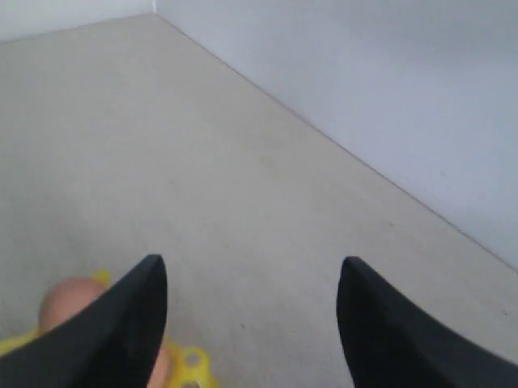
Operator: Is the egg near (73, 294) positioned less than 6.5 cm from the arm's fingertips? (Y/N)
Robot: N
